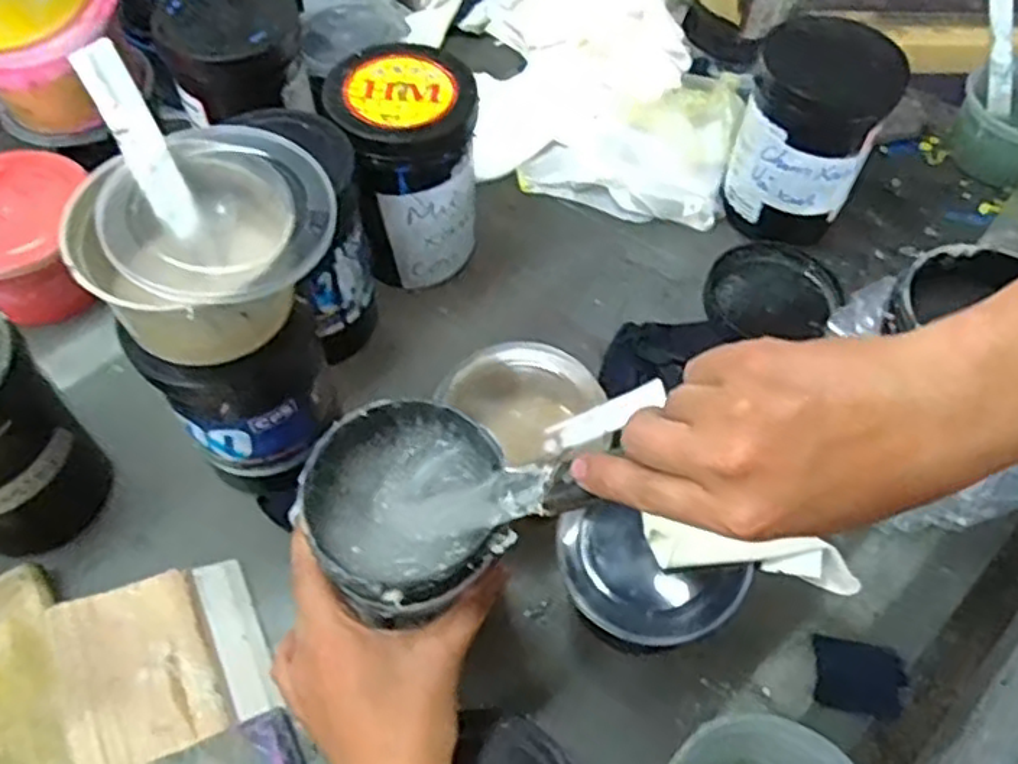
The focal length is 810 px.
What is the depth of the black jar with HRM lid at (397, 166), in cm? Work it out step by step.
Endpoints: (375, 45), (449, 279)
Real size ≈ 19.7 cm
Apparent size = √((449 − 375)² + (279 − 45)²) = 245 px
Depth = focal length × real size / apparent size = 810 × 19.7 / 245 = 65.1 cm
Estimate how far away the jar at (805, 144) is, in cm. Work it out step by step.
Endpoints: (849, 18), (789, 243)
Real size ≈ 19.9 cm
Apparent size = √((849 − 789)² + (243 − 18)²) = 233 px
Depth = focal length × real size / apparent size = 810 × 19.9 / 233 = 69.2 cm
